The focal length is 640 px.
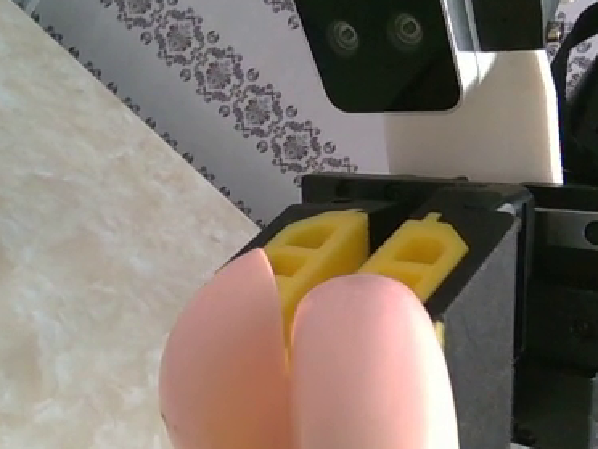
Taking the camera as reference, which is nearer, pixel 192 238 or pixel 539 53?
pixel 539 53

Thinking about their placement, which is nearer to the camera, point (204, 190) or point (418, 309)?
point (418, 309)

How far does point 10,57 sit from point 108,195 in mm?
177

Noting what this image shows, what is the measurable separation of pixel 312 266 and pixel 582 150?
0.122m

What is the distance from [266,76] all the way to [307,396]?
0.683 meters

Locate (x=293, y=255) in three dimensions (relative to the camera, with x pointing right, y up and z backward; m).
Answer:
(-0.001, -0.007, -0.144)

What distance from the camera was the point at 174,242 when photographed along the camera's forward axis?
59.9 cm

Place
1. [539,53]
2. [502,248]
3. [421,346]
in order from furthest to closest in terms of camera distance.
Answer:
1. [539,53]
2. [502,248]
3. [421,346]

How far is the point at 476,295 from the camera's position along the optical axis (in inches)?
4.68

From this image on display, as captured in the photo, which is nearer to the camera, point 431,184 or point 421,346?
point 421,346

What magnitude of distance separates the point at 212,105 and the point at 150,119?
0.278 ft

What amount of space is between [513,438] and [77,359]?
35.0 centimetres

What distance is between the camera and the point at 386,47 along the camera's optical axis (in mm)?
149

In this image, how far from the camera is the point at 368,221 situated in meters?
0.153

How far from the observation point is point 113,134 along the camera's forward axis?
66.2 centimetres

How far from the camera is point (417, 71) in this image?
149mm

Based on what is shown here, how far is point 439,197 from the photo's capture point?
15.0 cm

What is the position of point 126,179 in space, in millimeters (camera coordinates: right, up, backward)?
(-161, 41, -621)

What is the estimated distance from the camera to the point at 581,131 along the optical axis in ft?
0.673

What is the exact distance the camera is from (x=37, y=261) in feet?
1.577

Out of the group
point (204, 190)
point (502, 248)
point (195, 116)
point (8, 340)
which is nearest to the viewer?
point (502, 248)

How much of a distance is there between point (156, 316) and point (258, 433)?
0.438 m

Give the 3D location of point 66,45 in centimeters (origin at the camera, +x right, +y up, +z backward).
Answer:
(-27.1, 20.9, -79.5)
